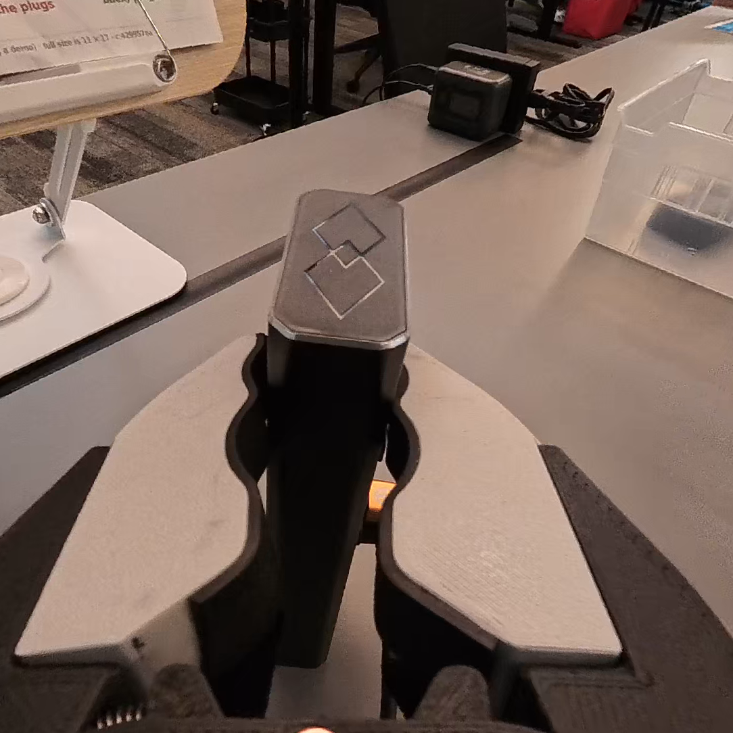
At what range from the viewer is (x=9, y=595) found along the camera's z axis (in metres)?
0.065

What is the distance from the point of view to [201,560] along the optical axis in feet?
0.233

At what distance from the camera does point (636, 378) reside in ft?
1.143

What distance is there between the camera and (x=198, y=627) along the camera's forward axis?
0.064m

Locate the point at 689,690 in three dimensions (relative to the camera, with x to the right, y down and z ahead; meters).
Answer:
(0.035, 0.035, 0.060)

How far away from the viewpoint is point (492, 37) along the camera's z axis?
3.587 ft

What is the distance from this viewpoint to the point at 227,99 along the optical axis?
2.390 metres

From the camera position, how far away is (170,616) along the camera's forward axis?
0.064 meters

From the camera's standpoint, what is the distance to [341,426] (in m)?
0.103

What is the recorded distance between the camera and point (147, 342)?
1.058 feet
